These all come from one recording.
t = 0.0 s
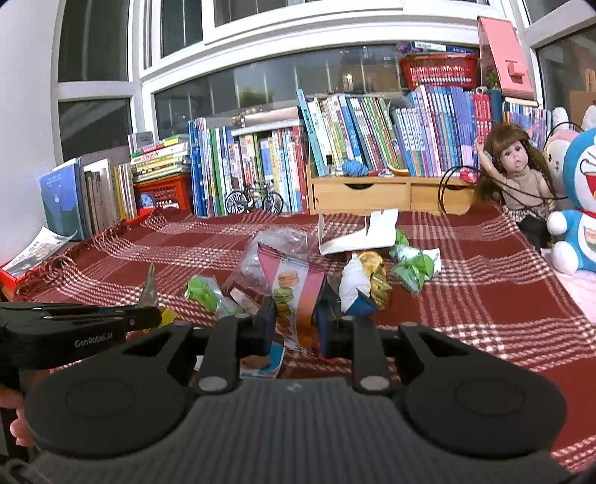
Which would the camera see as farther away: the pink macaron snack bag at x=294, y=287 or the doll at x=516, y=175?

The doll

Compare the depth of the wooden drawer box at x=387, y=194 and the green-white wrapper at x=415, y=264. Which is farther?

The wooden drawer box

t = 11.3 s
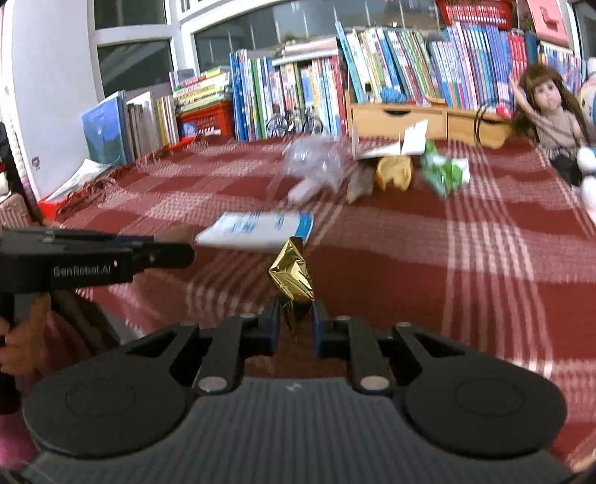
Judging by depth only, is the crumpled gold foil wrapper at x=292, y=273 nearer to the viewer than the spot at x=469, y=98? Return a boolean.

True

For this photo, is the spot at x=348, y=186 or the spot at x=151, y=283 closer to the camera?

The spot at x=151, y=283

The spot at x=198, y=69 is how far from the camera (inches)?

40.3 in

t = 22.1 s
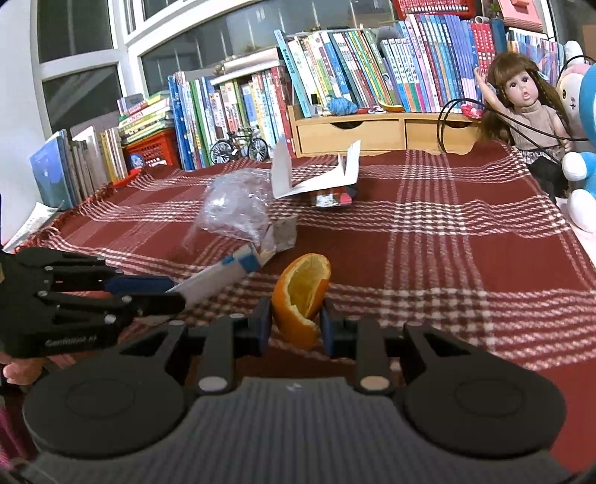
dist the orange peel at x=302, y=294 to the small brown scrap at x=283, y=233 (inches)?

6.4 in

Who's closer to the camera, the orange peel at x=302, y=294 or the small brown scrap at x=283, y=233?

The orange peel

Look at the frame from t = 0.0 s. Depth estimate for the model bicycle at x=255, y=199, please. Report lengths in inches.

30.5 in

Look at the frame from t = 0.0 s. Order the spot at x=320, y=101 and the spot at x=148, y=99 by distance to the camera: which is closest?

The spot at x=320, y=101

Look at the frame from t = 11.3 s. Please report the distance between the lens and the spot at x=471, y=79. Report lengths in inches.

19.3 in

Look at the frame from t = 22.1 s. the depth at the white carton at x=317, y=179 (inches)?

13.7 in

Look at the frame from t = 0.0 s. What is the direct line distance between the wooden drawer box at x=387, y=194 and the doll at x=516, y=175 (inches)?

12.6 in

